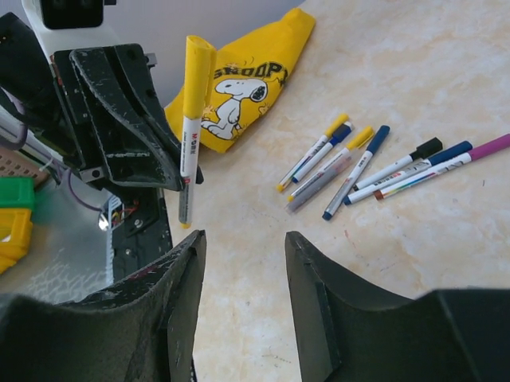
Given the gripper's current pointing direction, how far ahead of the fingertips is the blue cap at pixel (464,146) in inches? 6.4 in
What direction, left or right, puts the gripper in line with the blue cap at pixel (464,146)? right
